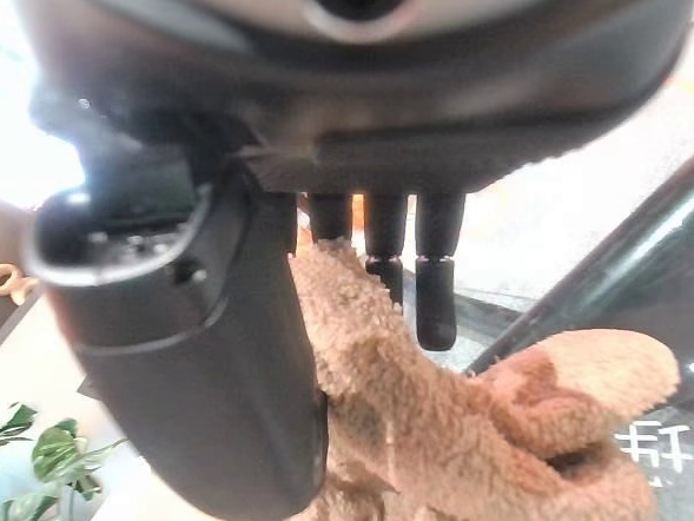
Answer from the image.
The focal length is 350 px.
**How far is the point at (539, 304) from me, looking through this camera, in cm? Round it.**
21 cm

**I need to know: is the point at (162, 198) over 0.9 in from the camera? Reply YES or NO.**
YES

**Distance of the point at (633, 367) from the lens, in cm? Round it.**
8 cm

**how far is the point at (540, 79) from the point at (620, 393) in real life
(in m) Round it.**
0.07 m

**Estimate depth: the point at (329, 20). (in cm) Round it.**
4 cm

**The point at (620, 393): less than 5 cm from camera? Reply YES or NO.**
NO

